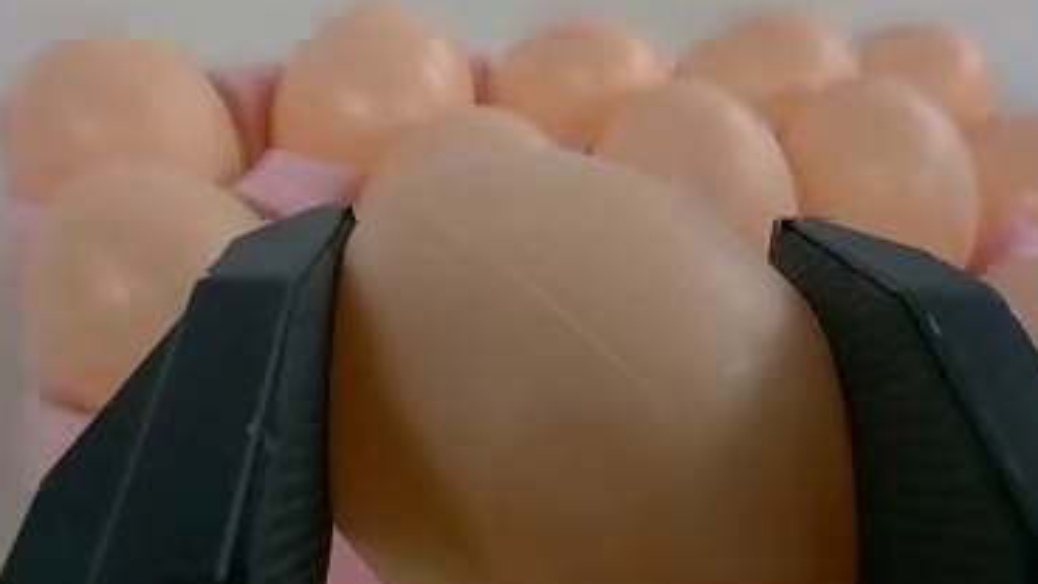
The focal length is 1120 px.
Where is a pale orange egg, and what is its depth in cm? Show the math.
Location: (881, 162)
Opposite edges: (790, 127), (976, 191)
Size in the image = sqrt((976 - 790)^2 + (191 - 127)^2) = 197 px
Actual size: about 3.6 cm
Depth = focal length * actual size / size in the image = 1120 * 3.6 / 197 = 20.5 cm
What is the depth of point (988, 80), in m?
0.258
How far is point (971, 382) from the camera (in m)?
0.069
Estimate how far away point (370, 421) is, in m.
0.085
